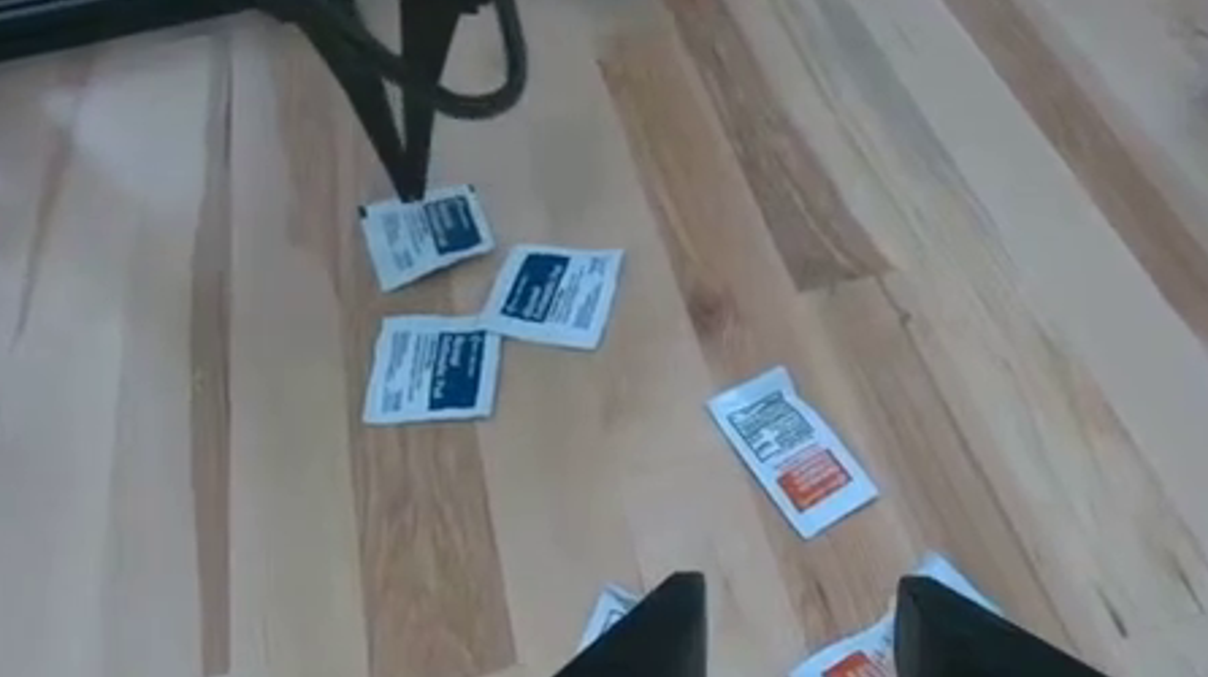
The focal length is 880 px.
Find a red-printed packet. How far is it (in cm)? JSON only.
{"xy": [816, 483], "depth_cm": 29.8}
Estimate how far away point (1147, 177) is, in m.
0.37
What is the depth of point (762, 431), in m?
0.31
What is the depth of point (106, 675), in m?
0.28
